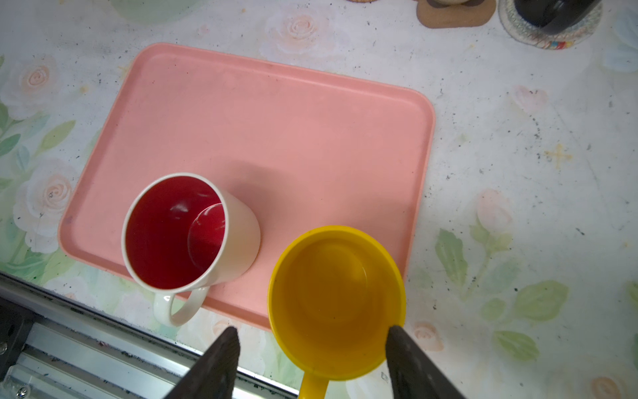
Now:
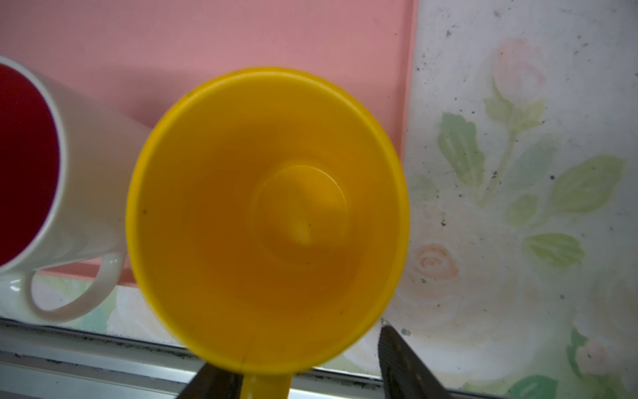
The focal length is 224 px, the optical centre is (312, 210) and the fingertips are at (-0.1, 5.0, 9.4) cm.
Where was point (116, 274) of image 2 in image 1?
[202, 299]
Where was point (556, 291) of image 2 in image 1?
[517, 378]
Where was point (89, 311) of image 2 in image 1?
[184, 322]
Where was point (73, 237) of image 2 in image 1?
[211, 278]
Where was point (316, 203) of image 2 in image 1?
[346, 278]
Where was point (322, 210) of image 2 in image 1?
[350, 282]
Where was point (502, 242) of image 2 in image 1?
[477, 330]
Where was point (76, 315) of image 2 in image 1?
[178, 324]
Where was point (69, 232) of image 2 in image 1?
[213, 275]
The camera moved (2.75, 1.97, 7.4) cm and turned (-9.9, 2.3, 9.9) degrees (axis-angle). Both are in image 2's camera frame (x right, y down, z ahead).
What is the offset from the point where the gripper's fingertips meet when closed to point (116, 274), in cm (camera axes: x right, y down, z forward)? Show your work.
Match in image 1: (202, 299)
Lens distortion: small
Without the rotation = (202, 299) rotated by (9.9, -2.3, -9.9) degrees = (211, 275)
Disparity in x = 211 - 116 = 95 px
Pixels from centre = 211 - 312 = -101 px
Depth = (focal length * move right - pixels from centre * move ahead) / disparity = (224 * 2.75 - (-101) * 7.4) / 95 = (616 - (-747.4)) / 95 = 1363.4 / 95 = 14.4 cm
Right of the camera: about -12.7 cm
Down from the camera: about 3.8 cm
From the fingertips = (right, down, depth) - fingertips = (-12.7, 3.8, 14.4) - (-0.1, 5.0, 9.4) = (-12.6, -1.2, 5.0) cm
Between the fingers? no
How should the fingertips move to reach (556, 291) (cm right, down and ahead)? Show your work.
Match in image 1: (517, 378)
Lens distortion: small
Without the rotation = (517, 378) rotated by (9.9, -2.3, -9.9) degrees = (503, 289)
Disparity in x = 503 - 556 = -53 px
Pixels from centre = 503 - 312 = 191 px
Depth = (focal length * move right - pixels from centre * move ahead) / disparity = (224 * 2.75 - 191 * 7.4) / (-53) = (616 - 1413.4) / (-53) = -797.4 / (-53) = 15.0 cm
Right of the camera: about 16.5 cm
Down from the camera: about 5.0 cm
From the fingertips = (right, down, depth) - fingertips = (16.5, 5.0, 15.0) - (-0.1, 5.0, 9.4) = (16.6, 0.0, 5.6) cm
Between the fingers? no
